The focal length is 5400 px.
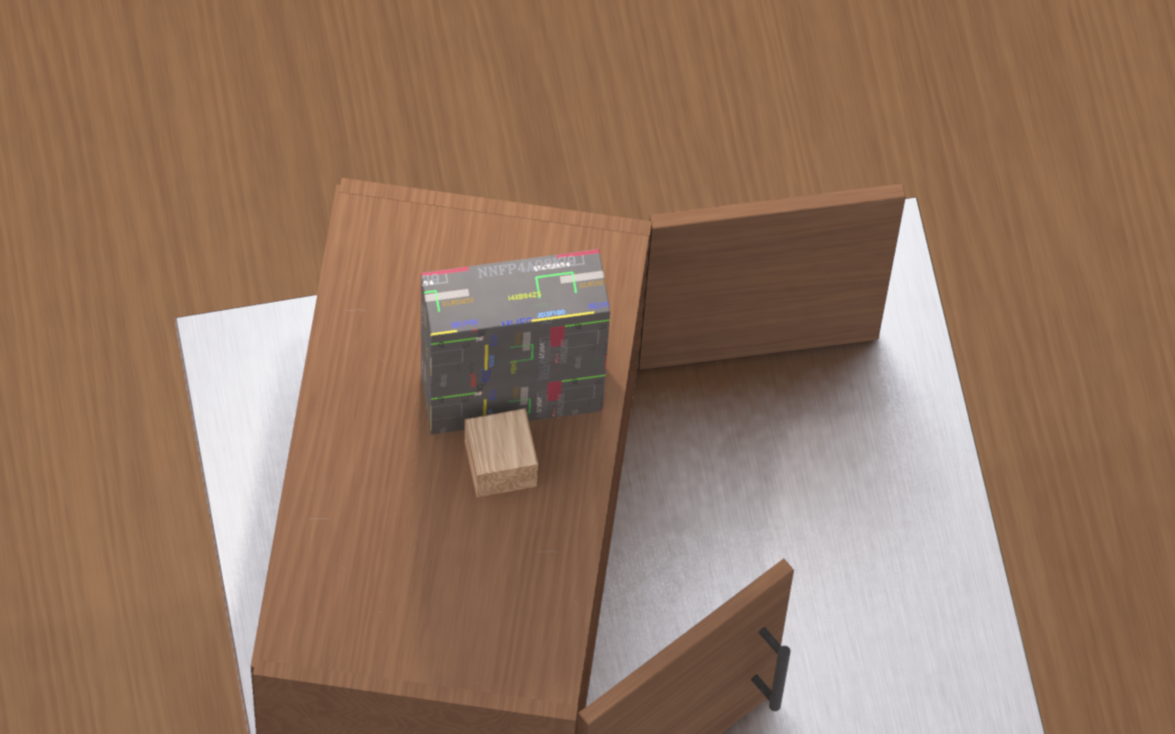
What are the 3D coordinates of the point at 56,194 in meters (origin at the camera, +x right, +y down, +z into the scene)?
(-0.582, -0.189, 5.921)

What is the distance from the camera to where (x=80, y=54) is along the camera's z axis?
5990mm

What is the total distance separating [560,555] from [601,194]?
1387 millimetres

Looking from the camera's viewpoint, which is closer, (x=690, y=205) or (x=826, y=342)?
(x=826, y=342)

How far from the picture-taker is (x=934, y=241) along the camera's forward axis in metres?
5.928

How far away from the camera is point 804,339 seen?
500.1cm

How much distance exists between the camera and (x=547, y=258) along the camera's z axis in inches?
176.37

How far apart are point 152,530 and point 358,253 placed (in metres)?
1.124

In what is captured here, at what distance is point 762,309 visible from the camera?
492.2cm

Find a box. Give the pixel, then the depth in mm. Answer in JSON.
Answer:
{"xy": [514, 339], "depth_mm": 4482}

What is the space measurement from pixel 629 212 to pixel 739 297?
3.449 feet

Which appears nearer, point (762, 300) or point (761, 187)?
point (762, 300)

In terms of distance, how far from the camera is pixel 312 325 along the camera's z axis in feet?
15.350

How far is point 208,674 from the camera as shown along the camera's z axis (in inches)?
224.45

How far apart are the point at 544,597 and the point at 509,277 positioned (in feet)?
0.963

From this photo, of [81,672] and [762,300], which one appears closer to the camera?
[762,300]

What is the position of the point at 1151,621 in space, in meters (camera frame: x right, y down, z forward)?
(0.601, 0.271, 5.756)

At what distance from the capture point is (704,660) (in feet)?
15.189
